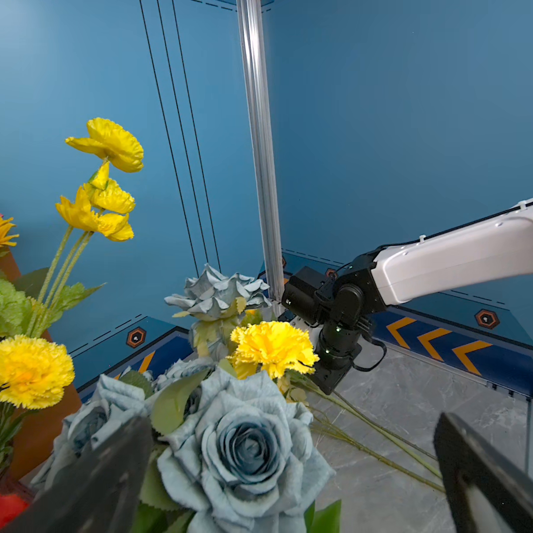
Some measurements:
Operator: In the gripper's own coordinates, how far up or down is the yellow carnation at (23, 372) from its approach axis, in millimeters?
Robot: Move 111 mm down.
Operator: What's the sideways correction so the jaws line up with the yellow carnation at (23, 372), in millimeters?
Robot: For the yellow carnation at (23, 372): 236 mm left.
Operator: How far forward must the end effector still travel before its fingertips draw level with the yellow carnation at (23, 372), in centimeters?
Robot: That'd be 12.9 cm.
